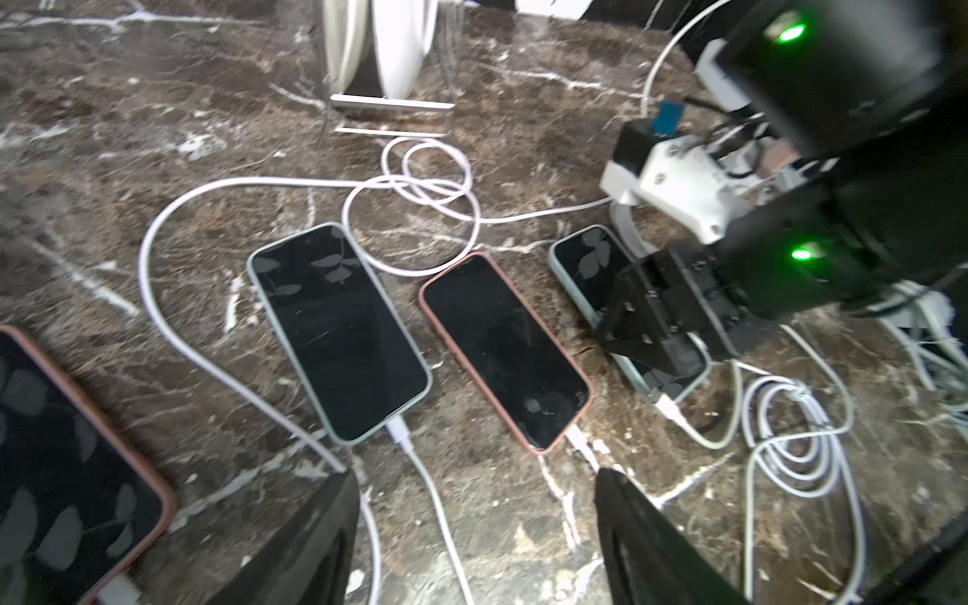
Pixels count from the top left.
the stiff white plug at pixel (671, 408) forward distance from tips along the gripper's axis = 0.136 m
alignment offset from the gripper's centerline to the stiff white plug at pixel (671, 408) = 0.153 m right, then 0.106 m down
